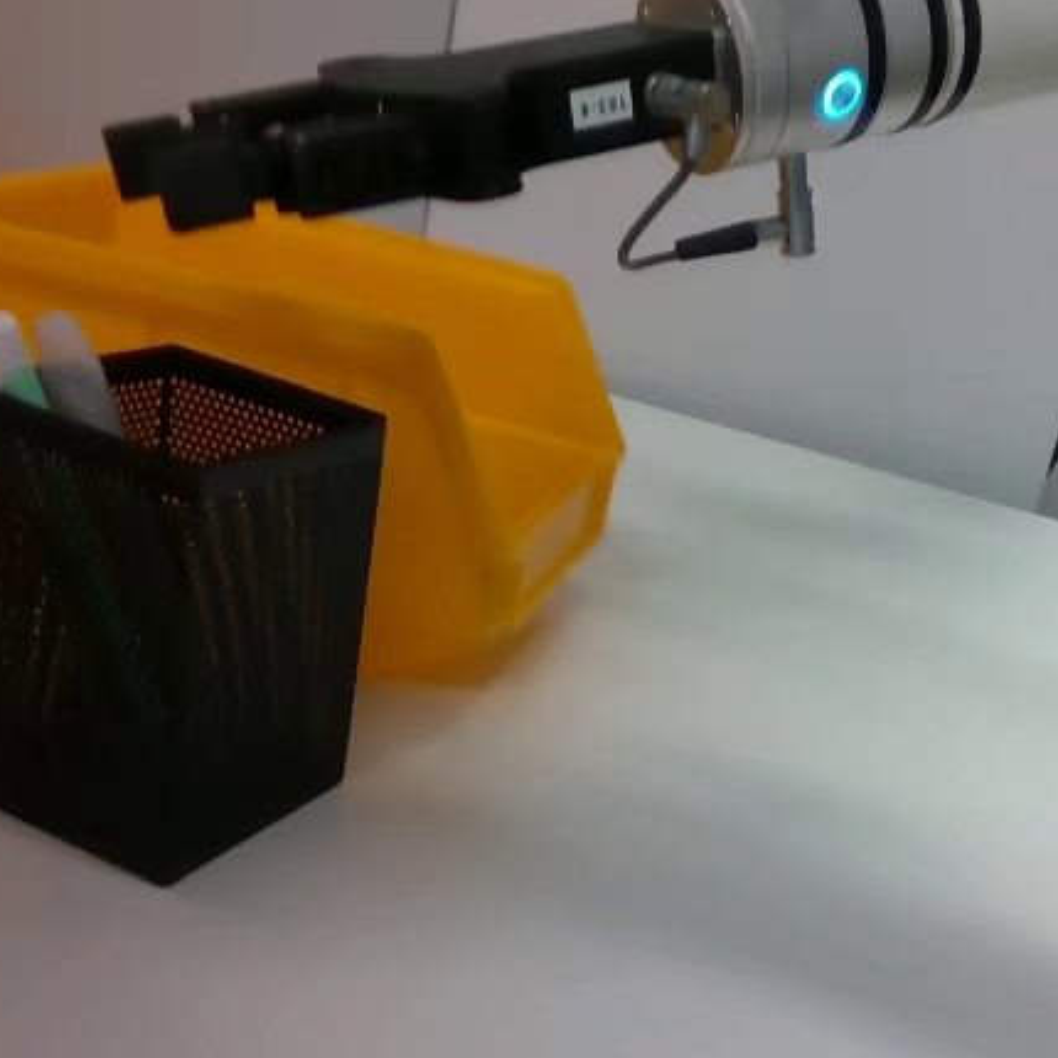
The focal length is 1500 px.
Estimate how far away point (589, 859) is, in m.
0.425
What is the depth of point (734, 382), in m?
0.916
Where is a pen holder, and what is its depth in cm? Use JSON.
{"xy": [168, 579], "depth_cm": 34.4}
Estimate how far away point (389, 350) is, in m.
0.441
